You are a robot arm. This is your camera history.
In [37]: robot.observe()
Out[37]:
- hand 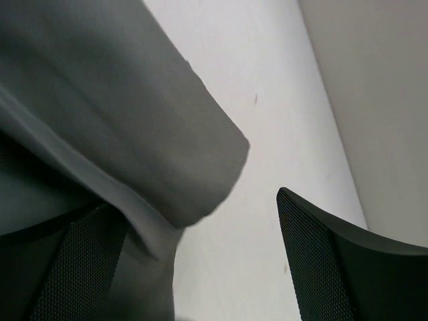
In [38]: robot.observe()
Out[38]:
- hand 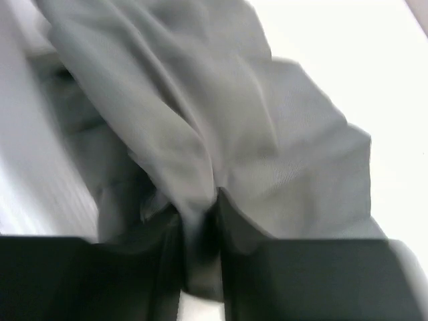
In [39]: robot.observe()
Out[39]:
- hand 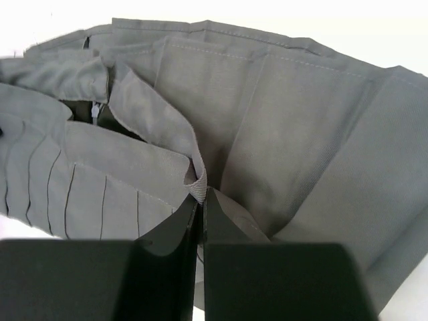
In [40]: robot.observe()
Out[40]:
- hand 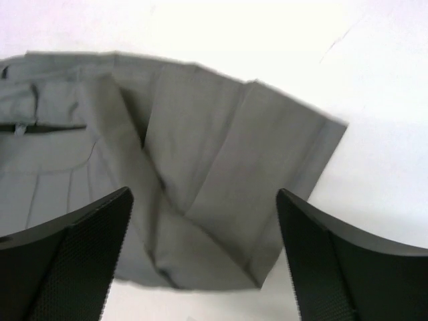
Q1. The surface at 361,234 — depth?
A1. Close to 3.3 inches.

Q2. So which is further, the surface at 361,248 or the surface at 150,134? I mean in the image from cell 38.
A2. It would be the surface at 150,134.

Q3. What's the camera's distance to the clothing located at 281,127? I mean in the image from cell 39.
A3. It's roughly 7.4 inches from the lens.

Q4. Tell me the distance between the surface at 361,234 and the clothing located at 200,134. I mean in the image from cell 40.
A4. The distance is about 6.8 inches.

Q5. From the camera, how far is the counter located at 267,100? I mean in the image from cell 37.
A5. I'd estimate 13.0 inches.

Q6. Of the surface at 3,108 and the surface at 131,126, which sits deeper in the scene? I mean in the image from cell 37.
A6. The more distant is the surface at 131,126.

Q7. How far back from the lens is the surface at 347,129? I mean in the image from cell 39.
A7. I'd estimate 6.9 inches.

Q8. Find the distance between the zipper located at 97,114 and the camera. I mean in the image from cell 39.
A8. 9.8 inches from the camera.

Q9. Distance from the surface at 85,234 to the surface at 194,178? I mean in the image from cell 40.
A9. That's roughly 5.7 inches.

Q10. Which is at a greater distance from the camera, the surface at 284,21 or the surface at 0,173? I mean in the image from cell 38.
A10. The more distant is the surface at 284,21.

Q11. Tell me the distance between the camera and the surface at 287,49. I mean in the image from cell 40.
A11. Roughly 8.7 inches from the viewpoint.

